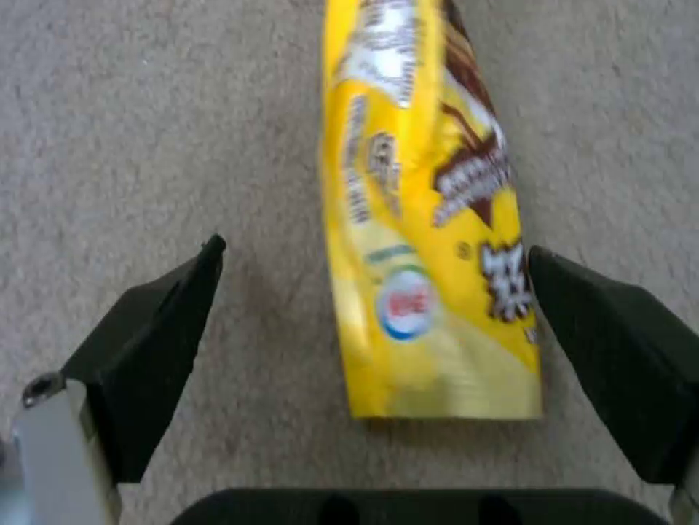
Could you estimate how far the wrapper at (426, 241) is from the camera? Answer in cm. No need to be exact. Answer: Estimated at 10 cm.
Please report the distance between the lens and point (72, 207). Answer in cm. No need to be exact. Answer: Somewhere near 13 cm.
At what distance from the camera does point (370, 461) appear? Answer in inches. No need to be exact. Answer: Roughly 5 in from the viewpoint.
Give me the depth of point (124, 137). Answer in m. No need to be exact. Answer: Point (124, 137) sits about 0.14 m away.
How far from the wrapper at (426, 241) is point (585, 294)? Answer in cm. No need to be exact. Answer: approx 4 cm
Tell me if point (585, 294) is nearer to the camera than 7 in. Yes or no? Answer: Yes
